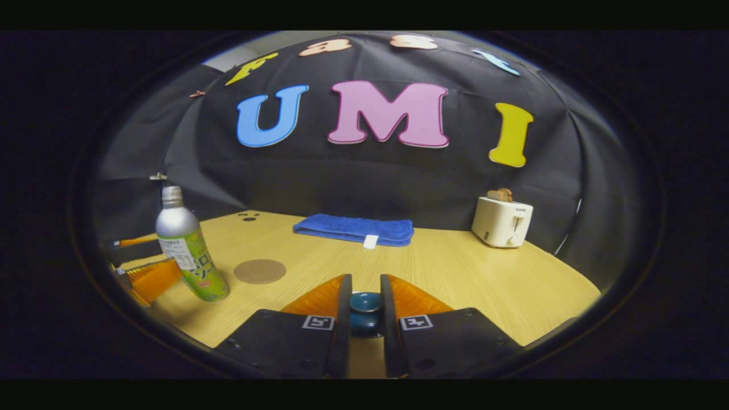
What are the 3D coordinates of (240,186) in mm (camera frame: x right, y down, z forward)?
(-518, -153, 559)

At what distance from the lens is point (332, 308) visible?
3.40 inches

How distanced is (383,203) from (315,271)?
1.175 ft

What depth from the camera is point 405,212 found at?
572 mm

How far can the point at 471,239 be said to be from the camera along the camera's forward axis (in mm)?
496

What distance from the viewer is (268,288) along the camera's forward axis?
0.690 feet

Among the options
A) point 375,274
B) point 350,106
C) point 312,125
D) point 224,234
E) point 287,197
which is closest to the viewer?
point 375,274

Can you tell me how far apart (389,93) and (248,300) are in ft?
2.11

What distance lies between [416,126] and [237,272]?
59.9cm

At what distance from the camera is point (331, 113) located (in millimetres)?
430

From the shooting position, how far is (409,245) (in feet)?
1.48

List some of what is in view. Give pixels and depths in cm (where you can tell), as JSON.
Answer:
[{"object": "wooden table", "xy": [484, 273], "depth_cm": 28.7}, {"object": "folded blue towel", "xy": [354, 229], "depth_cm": 49.5}, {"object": "bottle", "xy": [188, 255]}, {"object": "round brown coaster", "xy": [259, 270], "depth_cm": 25.0}, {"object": "white toaster", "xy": [502, 221], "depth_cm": 36.3}, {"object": "teacup lid", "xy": [366, 303], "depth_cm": 10.2}]

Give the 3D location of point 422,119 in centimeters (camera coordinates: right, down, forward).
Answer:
(17.3, -33.4, 40.6)

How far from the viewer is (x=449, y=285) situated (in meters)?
0.26

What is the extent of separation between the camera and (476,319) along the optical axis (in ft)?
0.18

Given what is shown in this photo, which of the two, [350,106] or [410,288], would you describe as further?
[350,106]

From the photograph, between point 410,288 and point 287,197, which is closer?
point 410,288

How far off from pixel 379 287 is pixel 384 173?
386 mm
